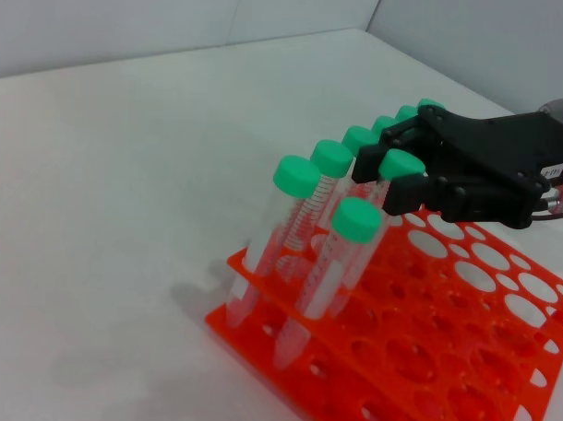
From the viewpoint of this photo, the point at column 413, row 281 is 13.8 inches away.
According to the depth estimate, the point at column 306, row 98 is 25.4 inches from the camera.
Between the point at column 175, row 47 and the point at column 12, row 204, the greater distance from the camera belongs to the point at column 175, row 47.
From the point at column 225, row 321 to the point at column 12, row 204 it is 6.0 inches.
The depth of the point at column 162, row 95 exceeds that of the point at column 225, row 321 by 8.1 inches.
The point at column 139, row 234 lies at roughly 14.3 inches from the camera.
